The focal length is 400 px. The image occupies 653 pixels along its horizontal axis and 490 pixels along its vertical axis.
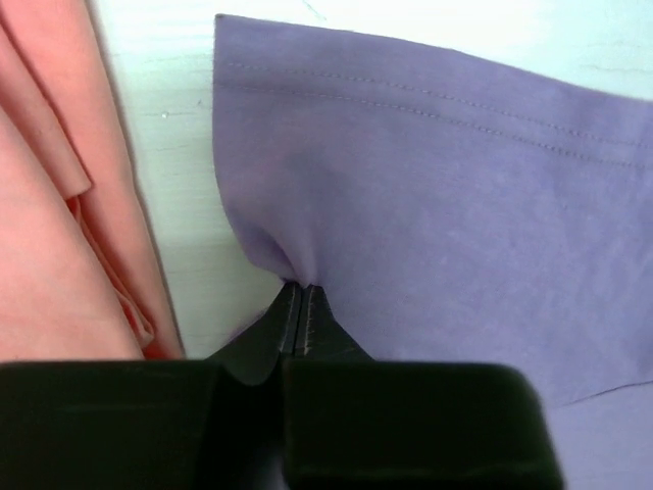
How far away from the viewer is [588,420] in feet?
0.589

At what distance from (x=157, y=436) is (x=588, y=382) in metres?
0.194

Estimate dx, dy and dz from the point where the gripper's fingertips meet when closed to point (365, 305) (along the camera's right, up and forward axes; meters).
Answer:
(0.023, -0.005, 0.002)

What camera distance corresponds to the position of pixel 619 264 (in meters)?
0.150

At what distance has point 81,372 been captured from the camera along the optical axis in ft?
0.111

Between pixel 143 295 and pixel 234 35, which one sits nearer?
pixel 234 35

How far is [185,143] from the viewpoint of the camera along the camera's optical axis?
0.129 metres

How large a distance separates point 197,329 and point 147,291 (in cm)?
2.7

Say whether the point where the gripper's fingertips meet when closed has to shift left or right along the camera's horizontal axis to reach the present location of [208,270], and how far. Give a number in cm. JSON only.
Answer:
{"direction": "left", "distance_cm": 3.5}

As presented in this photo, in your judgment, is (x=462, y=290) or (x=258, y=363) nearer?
(x=258, y=363)

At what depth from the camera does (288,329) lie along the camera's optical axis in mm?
99

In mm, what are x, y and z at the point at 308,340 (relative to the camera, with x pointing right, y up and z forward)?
(-2, -21, 91)

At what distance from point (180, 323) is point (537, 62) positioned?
15.3 cm

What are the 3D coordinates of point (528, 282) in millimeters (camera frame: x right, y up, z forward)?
(80, -13, 151)

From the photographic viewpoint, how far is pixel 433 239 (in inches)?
5.66

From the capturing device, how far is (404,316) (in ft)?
0.506

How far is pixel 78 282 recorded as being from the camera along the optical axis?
0.398 ft

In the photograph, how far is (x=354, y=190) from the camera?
0.136 m

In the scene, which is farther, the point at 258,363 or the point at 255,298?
the point at 255,298

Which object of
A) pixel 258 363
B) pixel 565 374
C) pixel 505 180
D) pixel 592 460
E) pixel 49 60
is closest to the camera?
pixel 258 363

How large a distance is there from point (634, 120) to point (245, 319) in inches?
5.95

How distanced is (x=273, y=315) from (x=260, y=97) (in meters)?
0.067

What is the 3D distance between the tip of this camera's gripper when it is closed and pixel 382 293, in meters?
0.029

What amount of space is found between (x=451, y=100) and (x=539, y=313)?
0.296 feet

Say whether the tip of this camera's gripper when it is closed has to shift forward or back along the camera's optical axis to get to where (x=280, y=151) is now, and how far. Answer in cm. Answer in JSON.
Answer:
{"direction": "back", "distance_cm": 2.0}

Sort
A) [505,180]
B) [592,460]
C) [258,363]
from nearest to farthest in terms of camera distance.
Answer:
1. [258,363]
2. [505,180]
3. [592,460]

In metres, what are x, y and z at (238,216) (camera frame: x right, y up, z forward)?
(-0.027, 0.011, 0.137)
